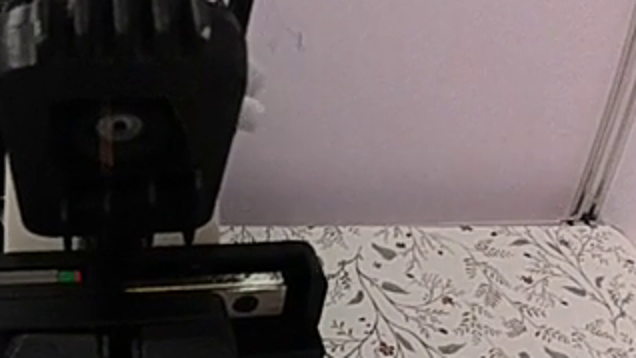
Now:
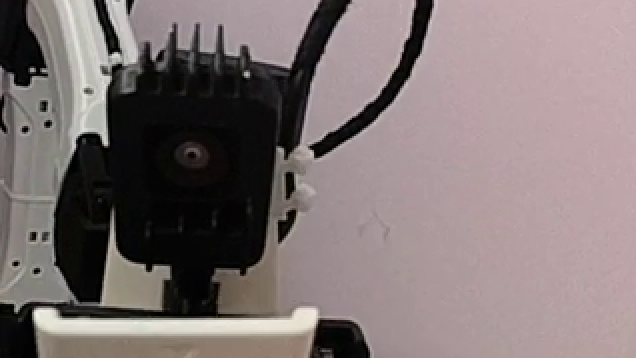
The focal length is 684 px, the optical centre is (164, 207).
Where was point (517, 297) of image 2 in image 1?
[457, 75]
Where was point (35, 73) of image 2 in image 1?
out of view
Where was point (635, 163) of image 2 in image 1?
out of view
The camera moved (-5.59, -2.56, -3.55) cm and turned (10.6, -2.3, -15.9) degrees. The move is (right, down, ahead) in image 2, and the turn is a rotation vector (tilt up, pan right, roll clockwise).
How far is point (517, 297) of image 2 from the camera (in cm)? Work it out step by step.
Match in image 1: (457, 75)
Lens distortion: too large to triangulate
Depth by eye ≈ 75.6 cm
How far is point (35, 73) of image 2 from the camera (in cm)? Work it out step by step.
Match in image 1: out of view, so can't triangulate
Depth by eye ≈ 50.7 cm
